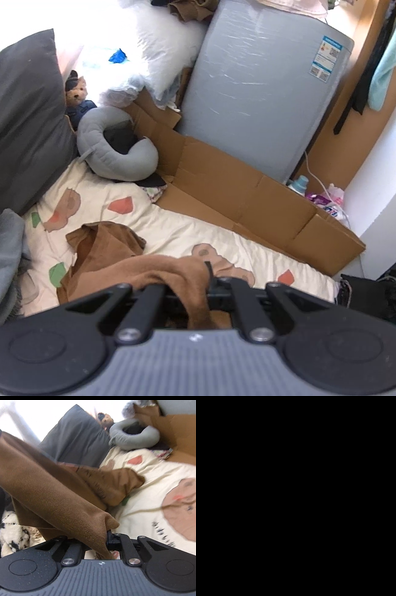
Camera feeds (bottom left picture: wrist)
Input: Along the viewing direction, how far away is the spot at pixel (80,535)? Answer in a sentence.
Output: Looking through the camera, the spot at pixel (80,535) is about 84 mm away.
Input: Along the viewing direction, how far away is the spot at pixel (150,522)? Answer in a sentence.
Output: Looking through the camera, the spot at pixel (150,522) is about 291 mm away.
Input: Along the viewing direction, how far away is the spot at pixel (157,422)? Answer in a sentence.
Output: Looking through the camera, the spot at pixel (157,422) is about 470 mm away.
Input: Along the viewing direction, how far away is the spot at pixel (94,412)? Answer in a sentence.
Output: Looking through the camera, the spot at pixel (94,412) is about 616 mm away.
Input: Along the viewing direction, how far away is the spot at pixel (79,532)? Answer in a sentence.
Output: Looking through the camera, the spot at pixel (79,532) is about 84 mm away.
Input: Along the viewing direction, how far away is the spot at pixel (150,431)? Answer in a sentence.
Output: Looking through the camera, the spot at pixel (150,431) is about 478 mm away.
